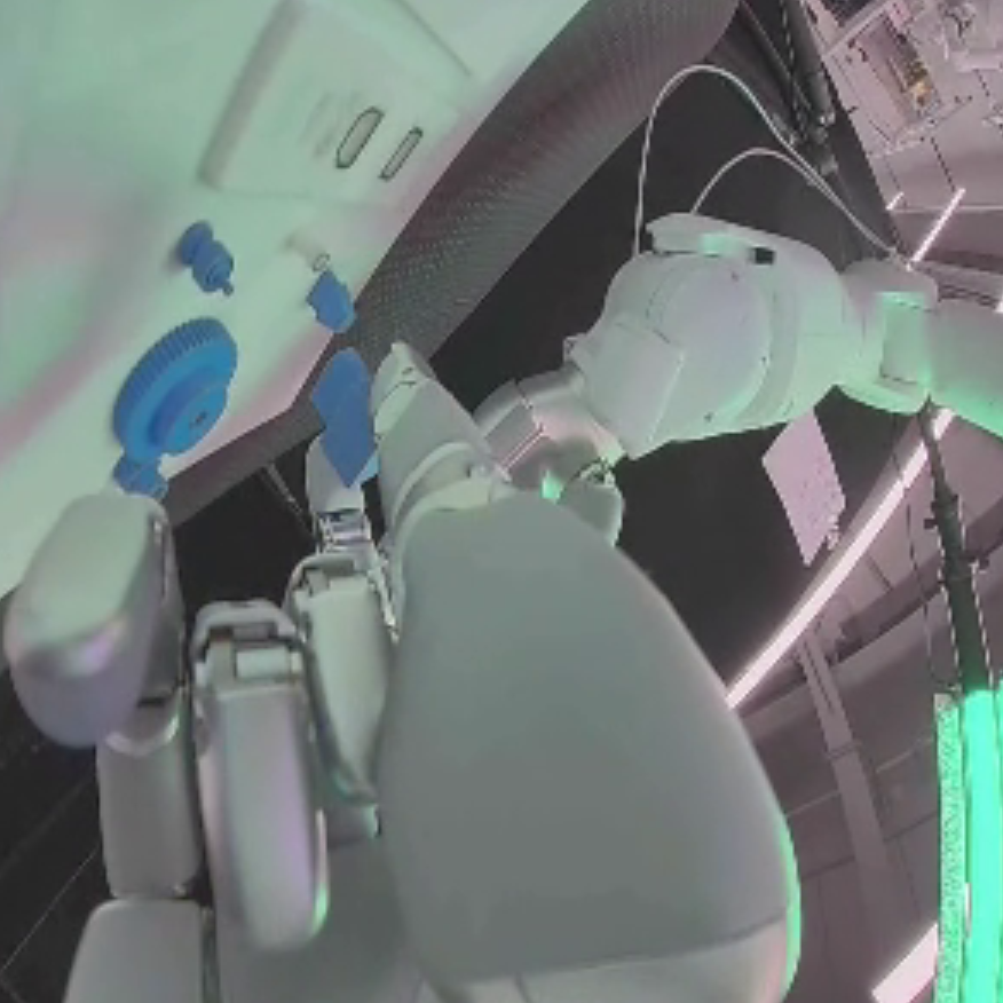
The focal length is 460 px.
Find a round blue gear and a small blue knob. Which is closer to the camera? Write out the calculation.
Round blue gear: pixel (170, 400), depth ~ 16.0 cm
Small blue knob: pixel (211, 262), depth ~ 12.5 cm
Depths: 12.5 < 16.0
Answer: small blue knob
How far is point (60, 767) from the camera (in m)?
0.480
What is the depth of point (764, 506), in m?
1.020
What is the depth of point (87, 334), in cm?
11.2
